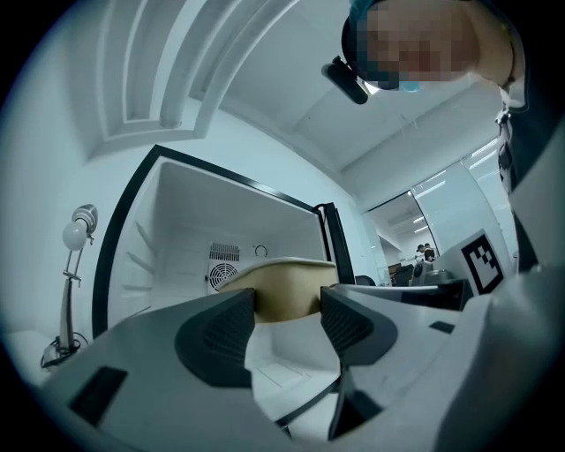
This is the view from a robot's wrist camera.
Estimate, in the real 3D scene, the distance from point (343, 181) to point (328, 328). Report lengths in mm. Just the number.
3157
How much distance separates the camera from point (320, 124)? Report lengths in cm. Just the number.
184.2
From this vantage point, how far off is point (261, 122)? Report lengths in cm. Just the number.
145.3
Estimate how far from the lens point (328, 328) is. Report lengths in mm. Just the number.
78
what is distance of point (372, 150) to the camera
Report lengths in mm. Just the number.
2301
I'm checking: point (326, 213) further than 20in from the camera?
No
